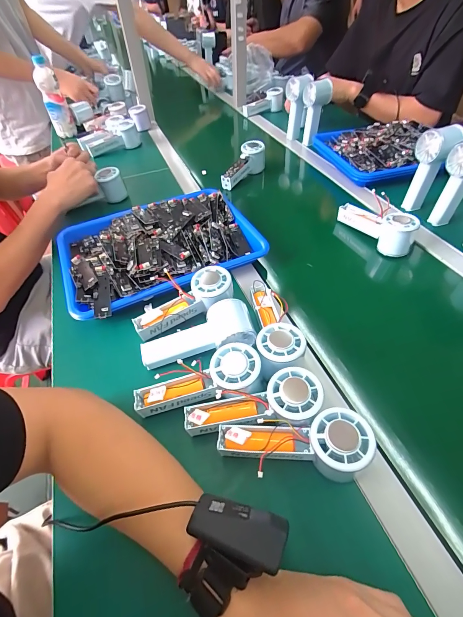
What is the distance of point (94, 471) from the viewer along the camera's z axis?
260 millimetres

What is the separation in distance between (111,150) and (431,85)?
3.079 ft

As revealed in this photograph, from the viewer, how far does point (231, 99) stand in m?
1.26

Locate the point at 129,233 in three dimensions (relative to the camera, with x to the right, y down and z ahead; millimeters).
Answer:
(-184, -134, 542)

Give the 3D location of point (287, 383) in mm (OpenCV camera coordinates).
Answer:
(59, 79, 320)

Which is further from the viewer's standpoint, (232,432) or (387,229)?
(387,229)

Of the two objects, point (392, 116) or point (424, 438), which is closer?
point (392, 116)

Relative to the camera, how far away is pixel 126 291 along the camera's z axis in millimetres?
453

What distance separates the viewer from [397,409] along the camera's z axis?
113.1cm

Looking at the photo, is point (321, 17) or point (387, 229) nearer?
point (387, 229)

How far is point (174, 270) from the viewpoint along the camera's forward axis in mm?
483

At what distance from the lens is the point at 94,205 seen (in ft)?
2.33

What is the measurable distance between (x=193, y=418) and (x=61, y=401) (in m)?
0.13

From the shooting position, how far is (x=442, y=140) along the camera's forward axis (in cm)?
52.5

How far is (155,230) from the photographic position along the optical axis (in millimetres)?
549

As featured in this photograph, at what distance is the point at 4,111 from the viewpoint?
106.4 centimetres

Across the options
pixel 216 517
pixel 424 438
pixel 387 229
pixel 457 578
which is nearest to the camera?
pixel 216 517

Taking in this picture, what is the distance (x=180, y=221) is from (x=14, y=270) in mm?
325

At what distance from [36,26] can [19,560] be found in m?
1.61

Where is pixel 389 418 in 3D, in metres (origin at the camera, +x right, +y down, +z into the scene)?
(0.603, 0.418, 1.151)

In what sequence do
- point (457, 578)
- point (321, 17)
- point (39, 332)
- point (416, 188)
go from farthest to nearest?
point (321, 17), point (39, 332), point (416, 188), point (457, 578)

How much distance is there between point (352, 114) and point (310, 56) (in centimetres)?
71.7

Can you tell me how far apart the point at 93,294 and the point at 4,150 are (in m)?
1.13
